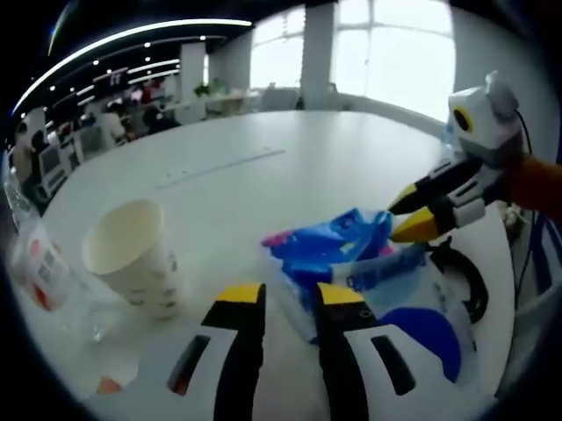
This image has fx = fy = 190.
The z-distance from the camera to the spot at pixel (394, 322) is 4.0 in.
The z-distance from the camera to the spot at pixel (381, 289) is 4.9 in.
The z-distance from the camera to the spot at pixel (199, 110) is 93.9 in.
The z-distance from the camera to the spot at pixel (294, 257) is 6.2 in.
